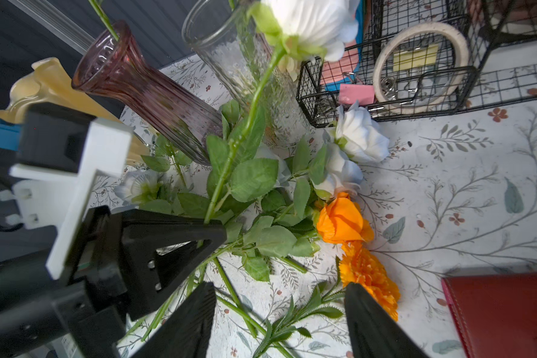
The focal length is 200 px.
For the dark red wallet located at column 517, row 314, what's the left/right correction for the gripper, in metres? Estimate: 0.188 m right.
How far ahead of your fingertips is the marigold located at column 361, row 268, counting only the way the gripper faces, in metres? Approximately 0.078 m.
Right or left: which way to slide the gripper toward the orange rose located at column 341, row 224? For the orange rose located at column 341, row 224, it's right.
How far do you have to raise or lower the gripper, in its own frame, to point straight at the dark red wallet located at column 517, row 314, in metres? Move the gripper 0.076 m down.
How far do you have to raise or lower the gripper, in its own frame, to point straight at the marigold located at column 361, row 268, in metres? The gripper's vertical error to the marigold located at column 361, row 268, expressed in its own frame, is 0.074 m down.
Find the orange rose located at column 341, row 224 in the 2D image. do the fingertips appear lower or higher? The fingertips are lower in the 2D image.
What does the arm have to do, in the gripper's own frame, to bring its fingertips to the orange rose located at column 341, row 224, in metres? It's 0.062 m right, 0.050 m down and 0.110 m forward in the gripper's frame.
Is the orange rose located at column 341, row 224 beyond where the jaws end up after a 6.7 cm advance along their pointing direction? yep
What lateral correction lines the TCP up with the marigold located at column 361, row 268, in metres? It's 0.077 m right.
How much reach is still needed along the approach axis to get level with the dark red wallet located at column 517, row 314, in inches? Roughly 1.5 in.
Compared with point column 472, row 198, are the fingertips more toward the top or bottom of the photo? The fingertips are nearer the bottom of the photo than point column 472, row 198.
